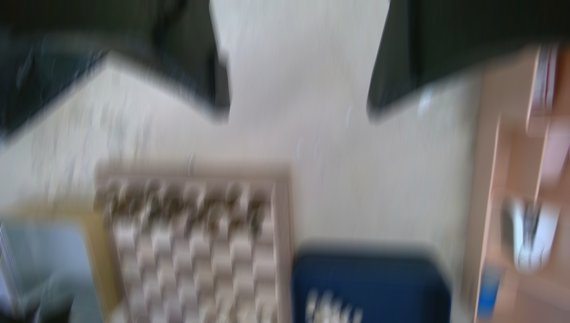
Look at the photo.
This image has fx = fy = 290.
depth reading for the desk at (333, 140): 35.7 centimetres
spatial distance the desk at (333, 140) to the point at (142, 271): 35.5 centimetres
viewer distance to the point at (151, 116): 40.2 centimetres
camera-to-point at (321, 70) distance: 33.9 centimetres
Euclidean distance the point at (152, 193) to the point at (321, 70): 27.6 centimetres
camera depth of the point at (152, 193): 39.5 centimetres
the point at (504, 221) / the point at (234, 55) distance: 35.5 centimetres
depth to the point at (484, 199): 30.4 centimetres
